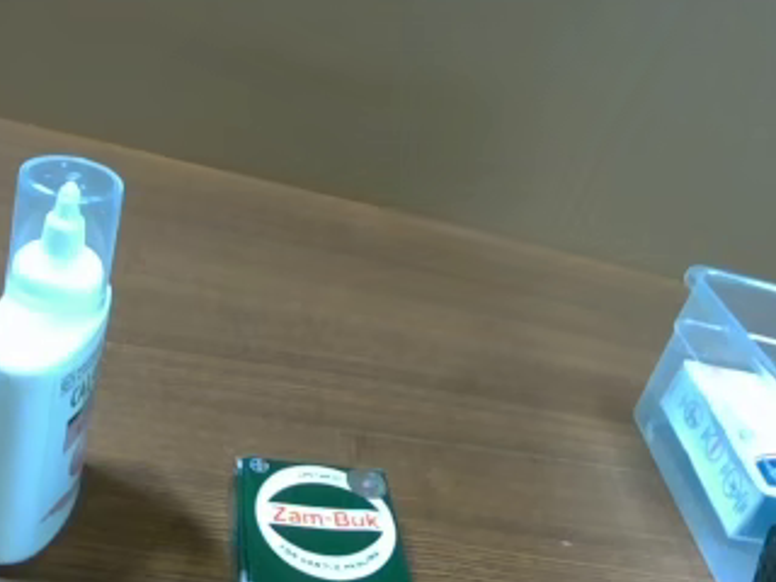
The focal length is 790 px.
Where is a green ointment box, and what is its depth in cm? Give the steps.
Pixel: (321, 566)
Edge pixels: (236, 544), (401, 544)
Size in pixels = 401 - 236 = 165 px
Physical size ≈ 6.2 cm
Depth = focal length × physical size / size in pixels = 790 × 6.2 / 165 = 29.7 cm
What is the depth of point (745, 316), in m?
0.460
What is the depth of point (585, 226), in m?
0.663
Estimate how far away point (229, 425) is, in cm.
36.9
